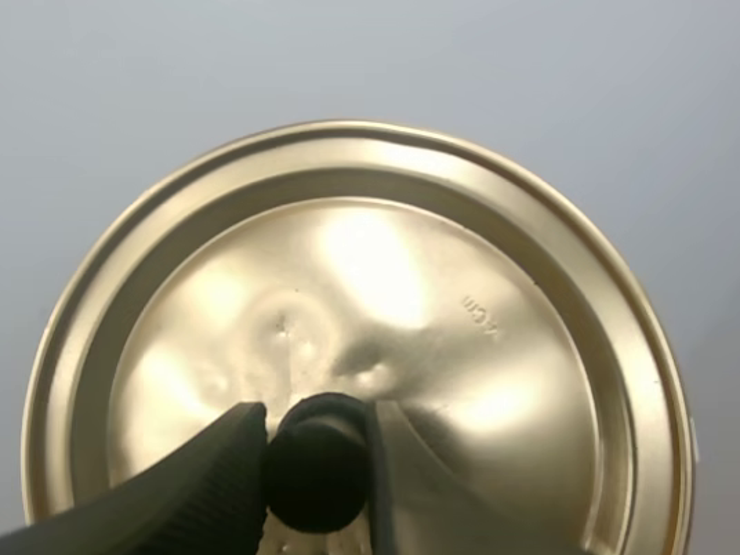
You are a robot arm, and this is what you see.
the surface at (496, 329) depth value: 5.9 in
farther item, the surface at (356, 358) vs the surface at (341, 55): the surface at (341, 55)
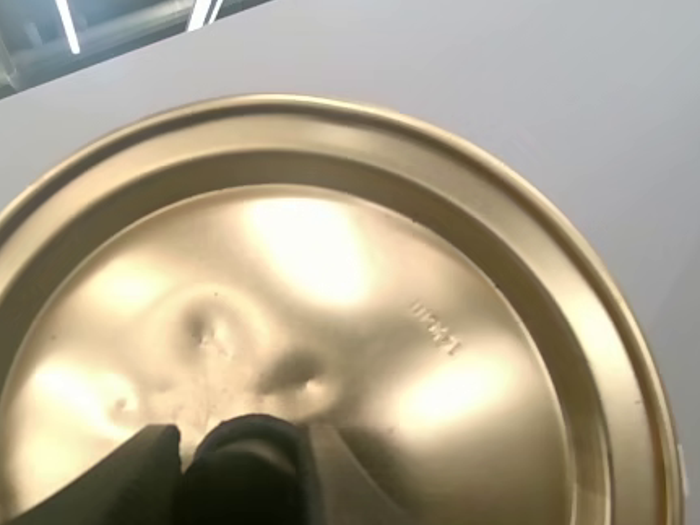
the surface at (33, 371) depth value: 5.9 in
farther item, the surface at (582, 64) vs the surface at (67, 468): the surface at (582, 64)
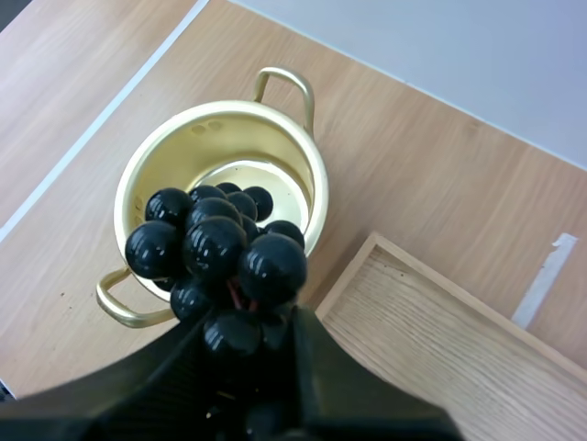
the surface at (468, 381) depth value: 10.2 in
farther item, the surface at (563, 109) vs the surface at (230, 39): the surface at (230, 39)
